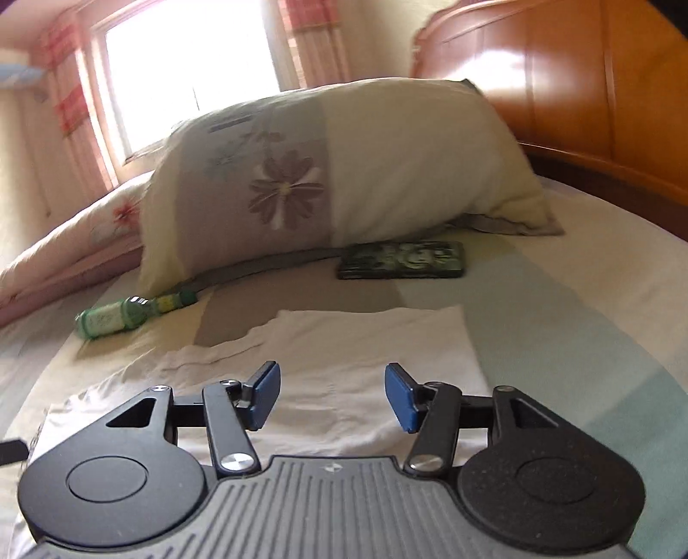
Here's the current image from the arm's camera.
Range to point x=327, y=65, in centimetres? around 179.4 centimetres
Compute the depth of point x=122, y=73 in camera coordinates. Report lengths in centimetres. around 170.1 centimetres
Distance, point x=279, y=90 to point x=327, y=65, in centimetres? around 42.5 centimetres
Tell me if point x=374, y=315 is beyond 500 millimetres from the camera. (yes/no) no
